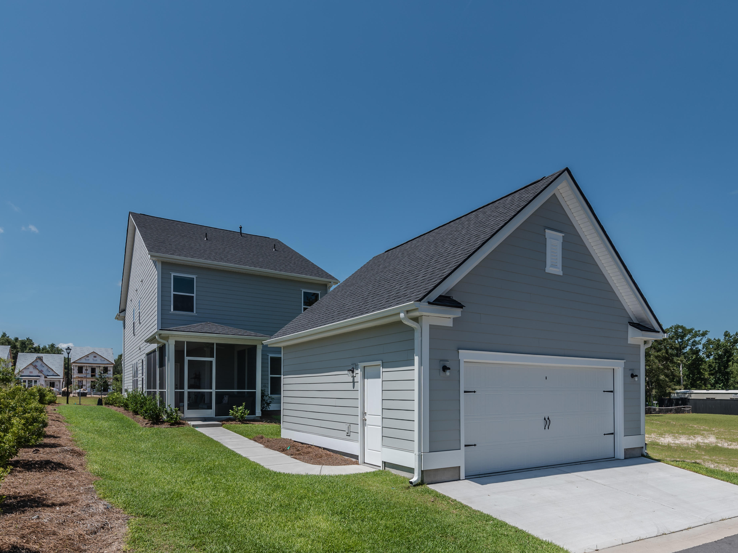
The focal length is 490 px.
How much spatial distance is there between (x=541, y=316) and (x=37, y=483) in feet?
31.9

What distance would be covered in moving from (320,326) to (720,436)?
1985 cm

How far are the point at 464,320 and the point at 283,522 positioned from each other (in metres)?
5.00

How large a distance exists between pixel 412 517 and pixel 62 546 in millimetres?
4197

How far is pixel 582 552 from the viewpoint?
598cm

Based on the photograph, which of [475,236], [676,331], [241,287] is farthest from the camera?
[676,331]

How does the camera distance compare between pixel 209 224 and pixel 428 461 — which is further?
pixel 209 224

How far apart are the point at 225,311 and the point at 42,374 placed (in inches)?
2658

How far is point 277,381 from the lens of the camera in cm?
2186

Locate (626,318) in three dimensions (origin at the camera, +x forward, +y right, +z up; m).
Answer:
(12.62, 6.61, -1.08)

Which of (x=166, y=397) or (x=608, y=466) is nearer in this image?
(x=608, y=466)

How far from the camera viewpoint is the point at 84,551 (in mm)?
4960

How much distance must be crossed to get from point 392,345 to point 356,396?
82.9 inches

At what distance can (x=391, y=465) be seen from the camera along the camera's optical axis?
9688 millimetres

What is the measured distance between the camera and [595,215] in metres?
11.6

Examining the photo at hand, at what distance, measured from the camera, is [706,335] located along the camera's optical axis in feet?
243

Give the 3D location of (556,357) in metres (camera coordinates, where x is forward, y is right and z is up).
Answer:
(10.95, 4.18, -1.80)

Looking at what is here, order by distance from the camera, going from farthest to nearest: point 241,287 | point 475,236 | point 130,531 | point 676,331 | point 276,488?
point 676,331 → point 241,287 → point 475,236 → point 276,488 → point 130,531

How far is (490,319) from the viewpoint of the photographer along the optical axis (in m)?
10.1

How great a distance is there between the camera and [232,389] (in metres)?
19.6

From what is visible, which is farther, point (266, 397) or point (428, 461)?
point (266, 397)

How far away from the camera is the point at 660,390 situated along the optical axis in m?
50.7

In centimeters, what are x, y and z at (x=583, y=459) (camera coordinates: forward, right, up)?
(1138, 497, -424)
